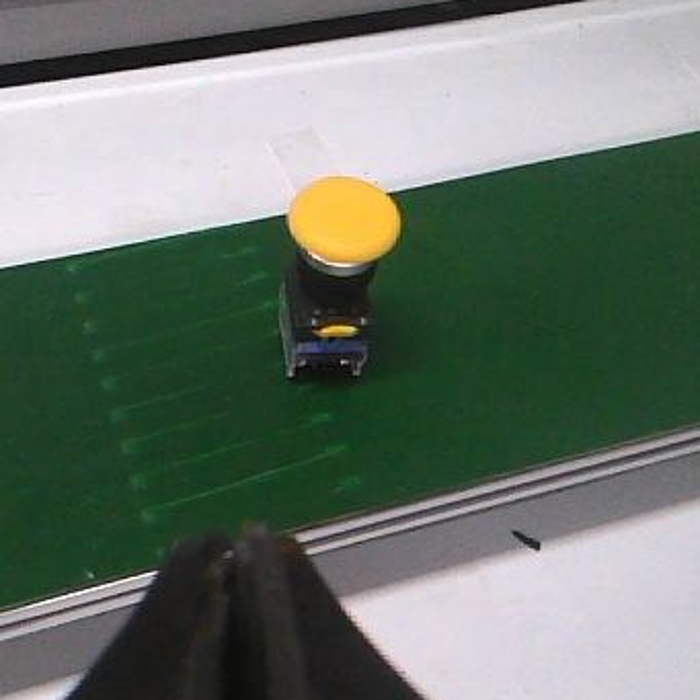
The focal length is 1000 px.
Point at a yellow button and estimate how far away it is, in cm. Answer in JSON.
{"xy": [341, 218], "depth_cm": 33.6}
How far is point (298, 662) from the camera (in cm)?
8.6
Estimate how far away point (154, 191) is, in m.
0.543
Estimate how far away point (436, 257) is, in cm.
43.0
